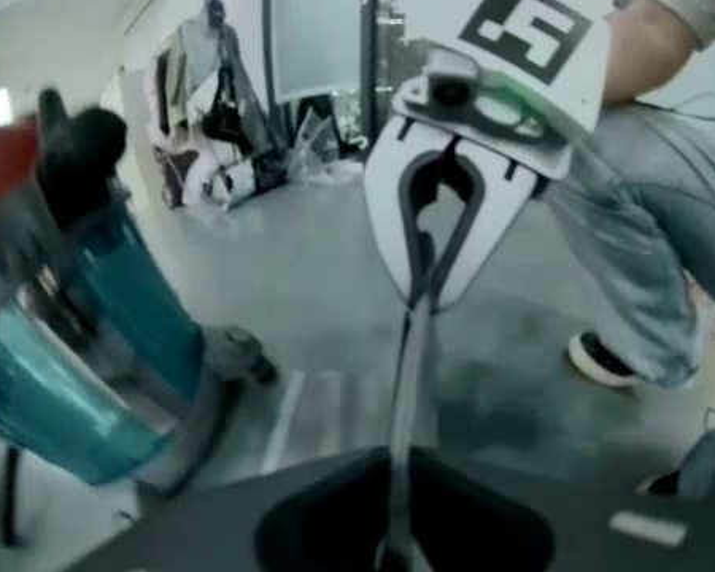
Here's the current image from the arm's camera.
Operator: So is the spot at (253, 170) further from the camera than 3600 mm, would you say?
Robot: No
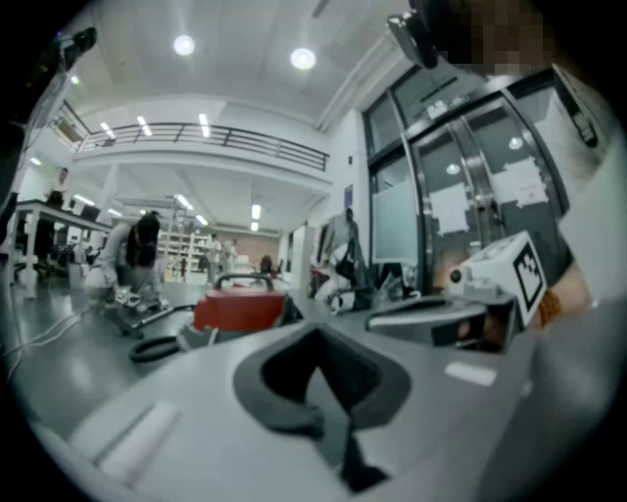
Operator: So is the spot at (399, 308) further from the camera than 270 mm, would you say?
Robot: No
